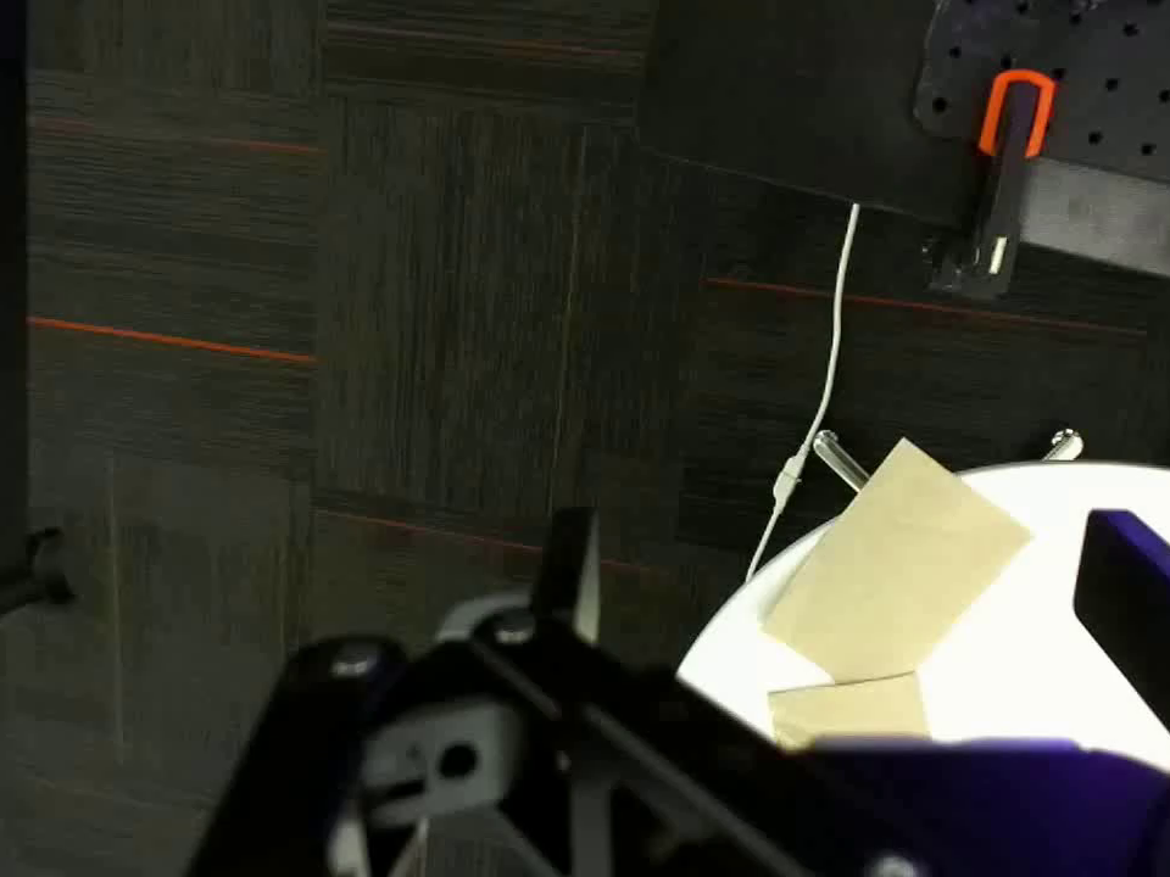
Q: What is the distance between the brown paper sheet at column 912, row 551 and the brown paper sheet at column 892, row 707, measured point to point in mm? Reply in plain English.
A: It comes to 114 mm.
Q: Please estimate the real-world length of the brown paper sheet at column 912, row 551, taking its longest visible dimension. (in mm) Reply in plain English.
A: close to 159 mm
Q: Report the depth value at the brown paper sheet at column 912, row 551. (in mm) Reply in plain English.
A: About 592 mm.
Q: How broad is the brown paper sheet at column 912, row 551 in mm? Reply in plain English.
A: About 104 mm, judging by the image.
